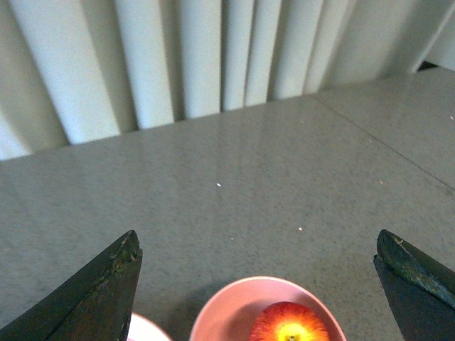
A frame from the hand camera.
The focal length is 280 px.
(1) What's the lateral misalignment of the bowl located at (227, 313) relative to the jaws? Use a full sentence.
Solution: I need to move sideways to line up with the bowl located at (227, 313), and the move is 8 millimeters left.
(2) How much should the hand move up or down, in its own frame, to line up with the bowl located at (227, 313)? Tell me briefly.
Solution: Move 180 millimeters down.
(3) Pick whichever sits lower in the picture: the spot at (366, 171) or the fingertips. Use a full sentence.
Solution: In the picture, the fingertips appear lower than the spot at (366, 171).
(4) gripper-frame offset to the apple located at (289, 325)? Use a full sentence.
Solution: Move the gripper 44 millimeters right, 159 millimeters down and 64 millimeters forward.
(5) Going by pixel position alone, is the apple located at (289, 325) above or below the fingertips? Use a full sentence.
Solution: The apple located at (289, 325) appears below the fingertips in the image.
